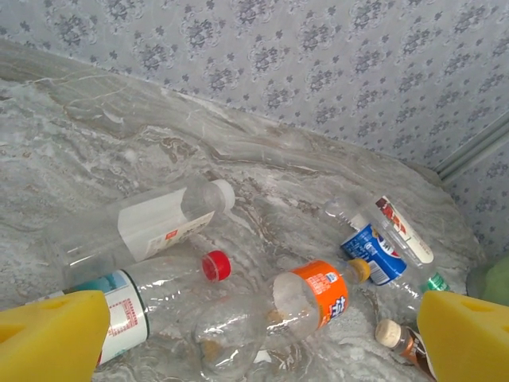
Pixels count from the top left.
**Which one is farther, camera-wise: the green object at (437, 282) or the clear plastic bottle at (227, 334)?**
the green object

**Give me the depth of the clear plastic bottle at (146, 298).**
25.6 centimeters

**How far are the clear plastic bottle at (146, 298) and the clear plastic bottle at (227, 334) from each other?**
7.5 centimeters

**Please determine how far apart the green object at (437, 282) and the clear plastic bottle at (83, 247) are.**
47.4 centimeters

